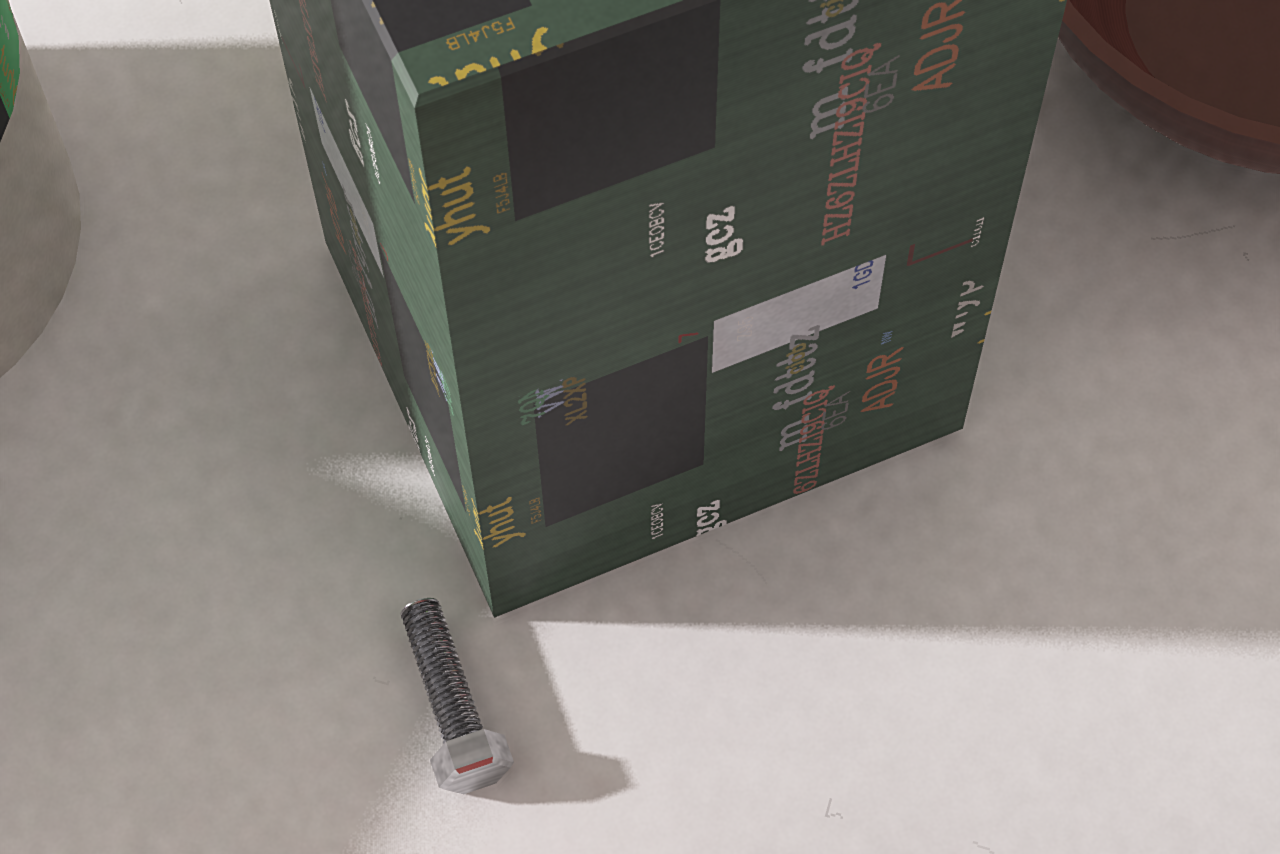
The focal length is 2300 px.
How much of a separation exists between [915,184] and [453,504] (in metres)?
0.087

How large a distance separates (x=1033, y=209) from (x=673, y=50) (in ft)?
0.472

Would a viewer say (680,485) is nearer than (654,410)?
No

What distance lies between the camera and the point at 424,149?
9.02 inches

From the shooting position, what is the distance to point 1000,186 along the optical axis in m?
0.286

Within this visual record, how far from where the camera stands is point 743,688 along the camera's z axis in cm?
32.5

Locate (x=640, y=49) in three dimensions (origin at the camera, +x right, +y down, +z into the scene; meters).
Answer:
(0.000, -0.038, 0.230)

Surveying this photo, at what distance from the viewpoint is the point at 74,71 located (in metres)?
0.378

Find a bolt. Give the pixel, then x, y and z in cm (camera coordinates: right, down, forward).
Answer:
(453, 706), at (-2.6, 3.9, 31.7)

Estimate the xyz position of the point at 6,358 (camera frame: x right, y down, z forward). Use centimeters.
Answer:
(-9.6, -1.0, 34.9)

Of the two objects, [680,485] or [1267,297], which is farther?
[1267,297]

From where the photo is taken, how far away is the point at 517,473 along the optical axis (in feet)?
0.970

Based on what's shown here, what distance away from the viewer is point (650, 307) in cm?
27.4

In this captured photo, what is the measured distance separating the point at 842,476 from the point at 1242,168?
0.087 m

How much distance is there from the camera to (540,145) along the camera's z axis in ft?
0.777

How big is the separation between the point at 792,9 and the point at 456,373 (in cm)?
6.1

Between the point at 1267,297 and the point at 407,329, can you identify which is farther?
the point at 1267,297

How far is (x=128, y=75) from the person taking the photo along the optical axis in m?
0.378
